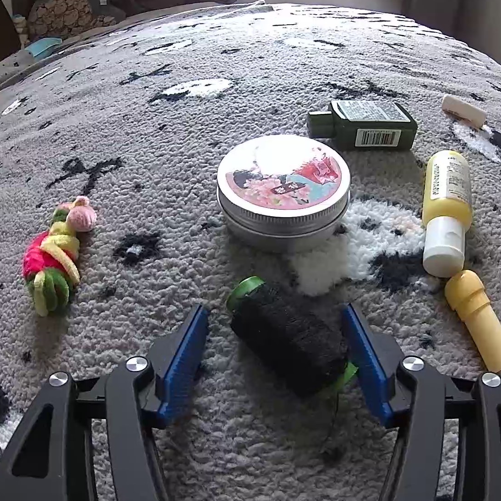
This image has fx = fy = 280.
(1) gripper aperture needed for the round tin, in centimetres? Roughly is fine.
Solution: Just about 6 cm.
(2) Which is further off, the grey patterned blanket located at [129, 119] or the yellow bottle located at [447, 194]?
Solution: That's the grey patterned blanket.
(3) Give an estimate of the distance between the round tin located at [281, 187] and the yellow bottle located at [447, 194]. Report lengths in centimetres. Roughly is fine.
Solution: They're about 9 cm apart.
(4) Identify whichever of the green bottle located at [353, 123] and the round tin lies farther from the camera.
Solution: The more distant is the green bottle.
